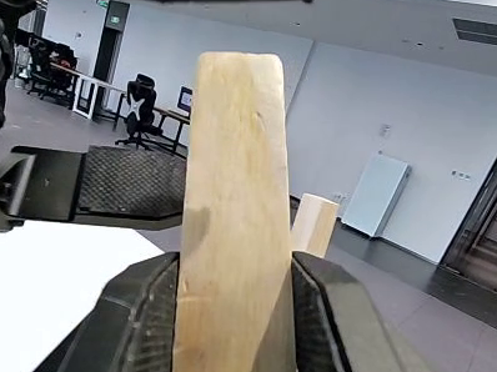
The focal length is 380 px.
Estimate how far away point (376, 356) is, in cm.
6.0
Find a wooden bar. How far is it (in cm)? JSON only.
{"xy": [237, 137], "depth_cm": 10.6}
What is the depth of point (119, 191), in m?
0.122
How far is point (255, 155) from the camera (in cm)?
10.4
